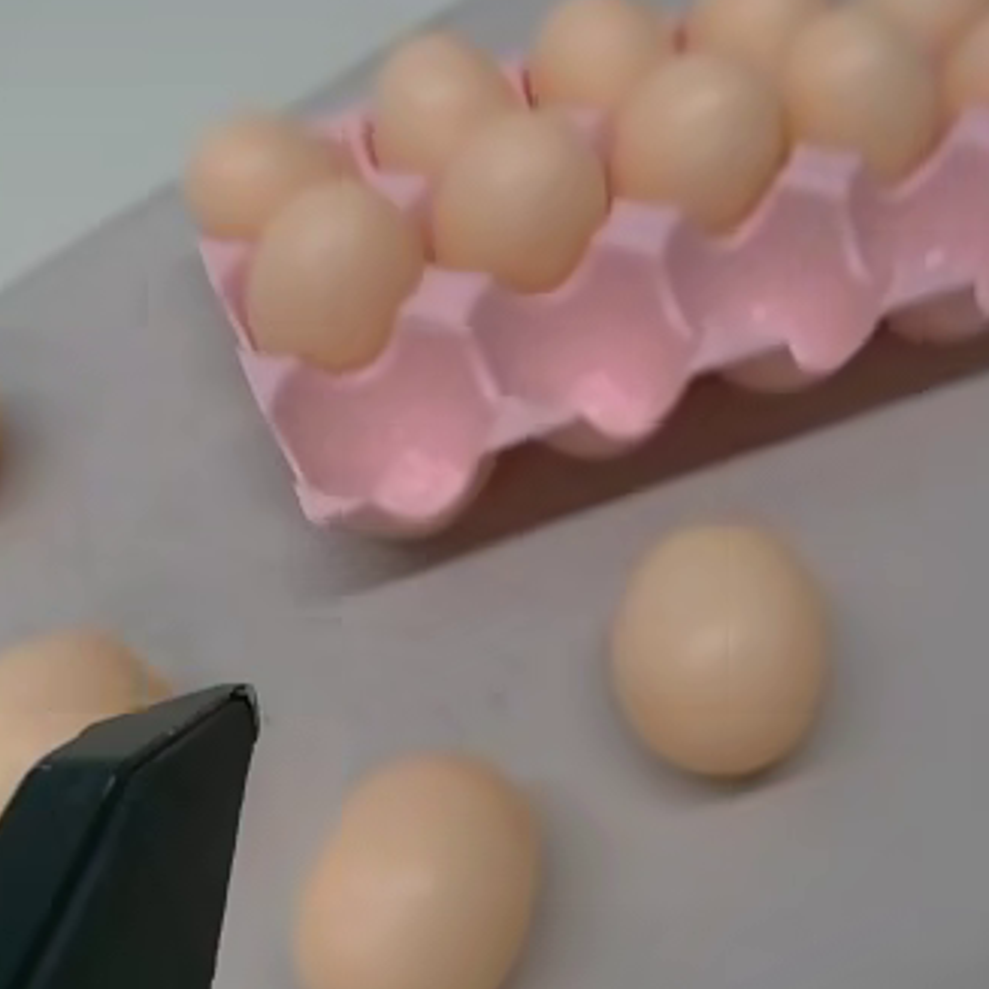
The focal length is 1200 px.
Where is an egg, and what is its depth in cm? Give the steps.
Position in the image: (418, 905)
Edges: (321, 851), (519, 950)
Size in pixels = √((519 − 321)² + (950 − 851)²) = 221 px
Real size ≈ 3.4 cm
Depth = focal length × real size ÷ size in pixels = 1200 × 3.4 ÷ 221 = 18.5 cm
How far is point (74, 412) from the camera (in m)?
0.291
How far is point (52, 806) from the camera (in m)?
0.073
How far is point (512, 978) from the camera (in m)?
0.191
